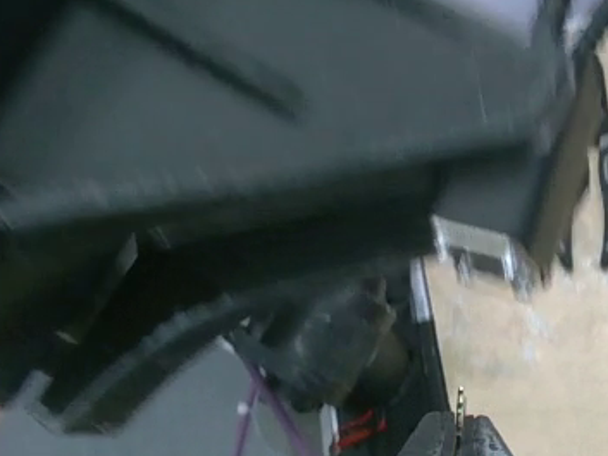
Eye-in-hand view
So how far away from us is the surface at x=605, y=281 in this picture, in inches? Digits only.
19.1
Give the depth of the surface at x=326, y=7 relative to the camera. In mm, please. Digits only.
112
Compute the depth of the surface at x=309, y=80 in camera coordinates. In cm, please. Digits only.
11.0
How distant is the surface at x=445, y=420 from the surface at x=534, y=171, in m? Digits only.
0.051
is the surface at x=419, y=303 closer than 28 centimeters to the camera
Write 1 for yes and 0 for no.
0
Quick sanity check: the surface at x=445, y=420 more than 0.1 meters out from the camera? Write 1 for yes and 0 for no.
1
